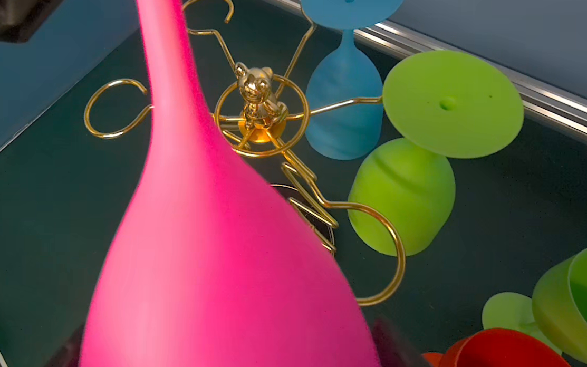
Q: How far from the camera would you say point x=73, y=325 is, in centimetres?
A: about 46.7 centimetres
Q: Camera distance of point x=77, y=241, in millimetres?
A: about 512 millimetres
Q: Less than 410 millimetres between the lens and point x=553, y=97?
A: nope
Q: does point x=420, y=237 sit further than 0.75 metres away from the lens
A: nope
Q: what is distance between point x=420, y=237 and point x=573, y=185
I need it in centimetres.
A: about 33.0 centimetres
